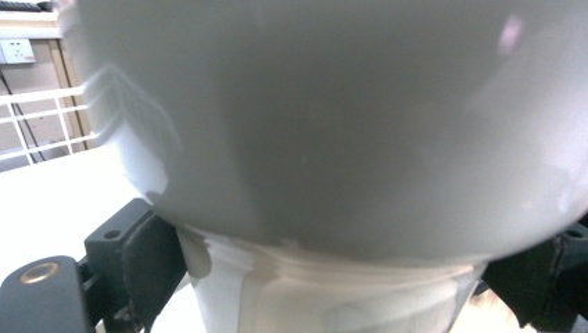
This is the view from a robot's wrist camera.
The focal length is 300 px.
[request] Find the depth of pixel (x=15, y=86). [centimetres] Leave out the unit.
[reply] 118.2
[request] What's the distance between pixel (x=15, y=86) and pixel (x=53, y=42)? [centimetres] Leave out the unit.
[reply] 22.7
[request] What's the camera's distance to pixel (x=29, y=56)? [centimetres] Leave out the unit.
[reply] 116.2
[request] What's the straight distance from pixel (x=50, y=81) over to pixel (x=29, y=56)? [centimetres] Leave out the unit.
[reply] 12.3
